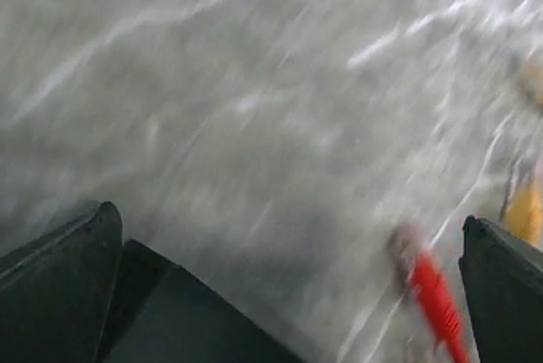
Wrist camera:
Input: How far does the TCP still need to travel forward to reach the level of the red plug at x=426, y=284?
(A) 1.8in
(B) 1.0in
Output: (B)
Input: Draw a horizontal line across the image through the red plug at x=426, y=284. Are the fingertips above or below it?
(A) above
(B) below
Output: (A)
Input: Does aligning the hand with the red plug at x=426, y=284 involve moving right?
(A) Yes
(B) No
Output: (A)
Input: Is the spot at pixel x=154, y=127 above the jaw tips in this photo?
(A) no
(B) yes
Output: (B)
